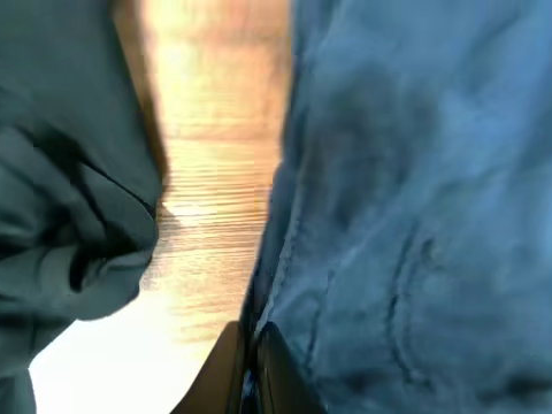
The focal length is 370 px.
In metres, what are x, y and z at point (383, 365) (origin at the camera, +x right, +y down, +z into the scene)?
(0.070, 0.103, 0.246)

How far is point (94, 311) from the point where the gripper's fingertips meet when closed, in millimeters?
127

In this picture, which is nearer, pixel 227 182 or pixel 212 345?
pixel 227 182

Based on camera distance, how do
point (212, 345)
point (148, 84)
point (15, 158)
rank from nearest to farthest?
1. point (15, 158)
2. point (148, 84)
3. point (212, 345)

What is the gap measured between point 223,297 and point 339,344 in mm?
80

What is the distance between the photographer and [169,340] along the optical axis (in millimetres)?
242

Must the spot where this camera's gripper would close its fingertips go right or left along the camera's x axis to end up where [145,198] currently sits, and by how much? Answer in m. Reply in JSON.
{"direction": "left", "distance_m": 0.067}

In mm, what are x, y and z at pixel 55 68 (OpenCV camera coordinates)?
(-98, -61, 159)

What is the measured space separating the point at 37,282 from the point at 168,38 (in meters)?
0.139

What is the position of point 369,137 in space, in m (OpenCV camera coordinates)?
(0.053, -0.039, 0.215)

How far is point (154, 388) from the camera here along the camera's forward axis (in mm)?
247

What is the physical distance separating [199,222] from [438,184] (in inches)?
5.89

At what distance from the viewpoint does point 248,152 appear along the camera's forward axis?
0.226 m

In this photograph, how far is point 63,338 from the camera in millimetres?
222

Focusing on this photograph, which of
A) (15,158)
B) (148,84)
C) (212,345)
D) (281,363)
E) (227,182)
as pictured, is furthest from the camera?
(212,345)

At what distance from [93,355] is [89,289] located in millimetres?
87

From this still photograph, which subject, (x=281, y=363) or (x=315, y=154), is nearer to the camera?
(x=281, y=363)

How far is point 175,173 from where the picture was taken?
8.54 inches

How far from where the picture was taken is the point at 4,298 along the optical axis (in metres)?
0.182

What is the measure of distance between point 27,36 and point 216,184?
118 mm

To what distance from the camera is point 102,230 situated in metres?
0.203

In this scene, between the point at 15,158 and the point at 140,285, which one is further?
the point at 140,285

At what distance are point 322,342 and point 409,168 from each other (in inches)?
4.71

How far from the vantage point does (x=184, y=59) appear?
203mm

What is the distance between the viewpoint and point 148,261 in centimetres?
19.4

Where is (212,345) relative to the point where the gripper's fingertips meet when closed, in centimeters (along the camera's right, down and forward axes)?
(-3.7, 6.0, 15.6)

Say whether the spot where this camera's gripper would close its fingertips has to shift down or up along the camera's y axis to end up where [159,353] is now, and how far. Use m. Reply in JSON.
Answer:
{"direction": "down", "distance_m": 0.063}
